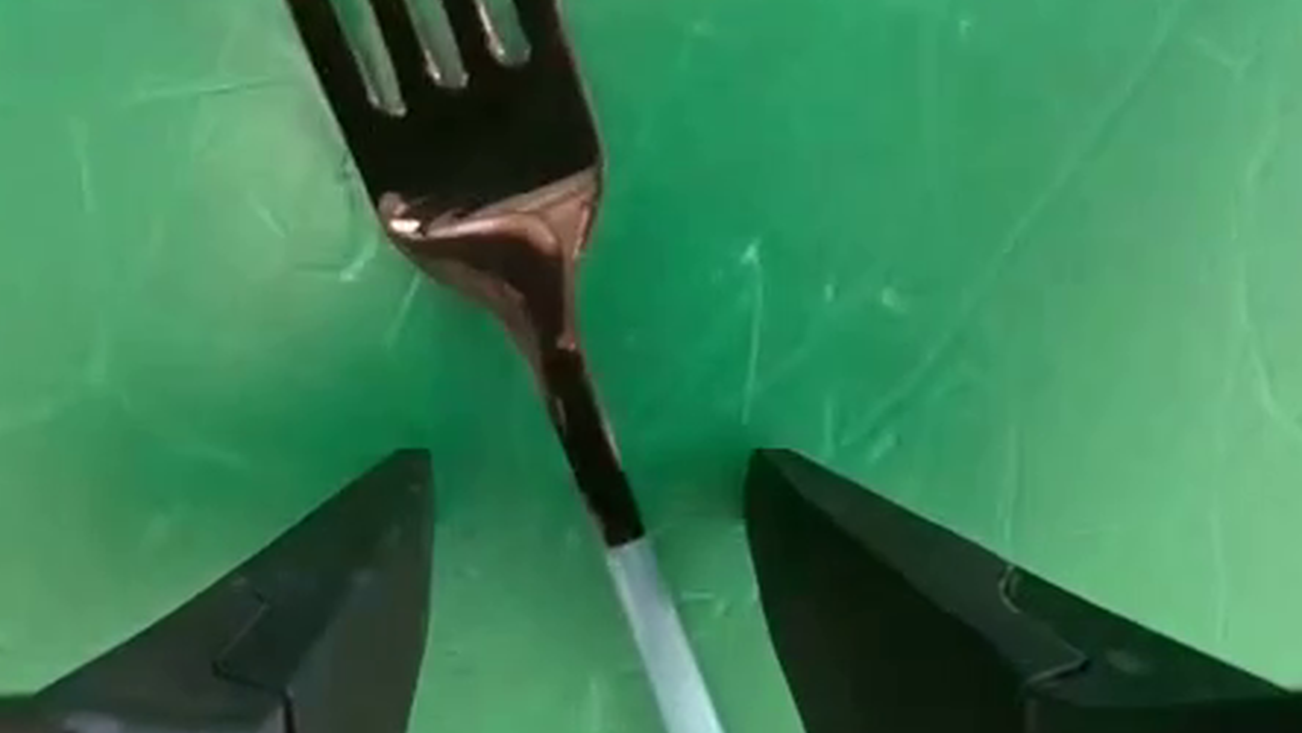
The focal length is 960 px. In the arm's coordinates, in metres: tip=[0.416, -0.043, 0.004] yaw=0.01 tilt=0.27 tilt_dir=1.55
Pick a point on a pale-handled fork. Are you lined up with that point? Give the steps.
Pale-handled fork: pixel (479, 162)
Going straight down, the gripper lands at: (612, 499)
Gap right in the picture: about -0.015 m
Gap up in the picture: about 0.038 m
Picture right, in the arm's axes = (cos(yaw), sin(yaw)) = (cos(0.01), sin(0.01)) = (1.000, 0.010)
Picture up, in the arm's axes = (-sin(yaw), cos(yaw)) = (-0.010, 1.000)
Move = gap right * picture right + gap up * picture up = -0.015 * (1.000, 0.010) + 0.038 * (-0.010, 1.000) = (-0.015, 0.038) m
Goal = tip + move = (0.416, -0.043) + (-0.015, 0.038) = (0.401, -0.005) m
Distance to move = sqrt((-0.015)^2 + 0.038^2) = 0.041 m
Lined up (within 0.02 m)? 0.041 >= 0.02, so no
